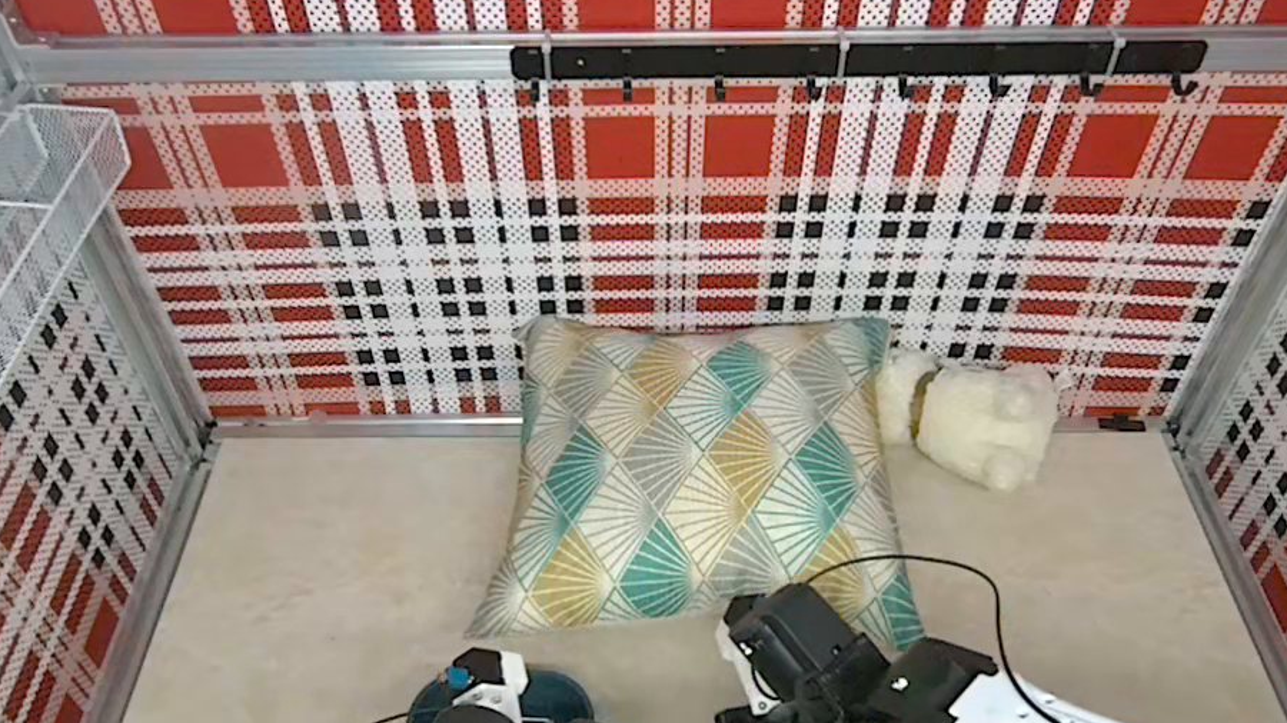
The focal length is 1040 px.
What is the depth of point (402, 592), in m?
1.089
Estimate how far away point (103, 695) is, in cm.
106.5
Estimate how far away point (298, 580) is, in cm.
110.3
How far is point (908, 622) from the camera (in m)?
0.946
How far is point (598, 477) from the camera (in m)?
0.984
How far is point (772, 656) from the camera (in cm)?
66.8
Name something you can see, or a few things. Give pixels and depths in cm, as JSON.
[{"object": "white plush teddy bear", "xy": [968, 427], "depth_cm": 113.0}]
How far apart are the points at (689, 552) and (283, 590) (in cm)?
45.0
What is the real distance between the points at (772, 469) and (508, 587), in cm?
26.9
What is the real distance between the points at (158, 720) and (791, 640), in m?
0.663
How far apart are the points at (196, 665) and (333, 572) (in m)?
0.161
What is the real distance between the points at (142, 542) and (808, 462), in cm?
75.0
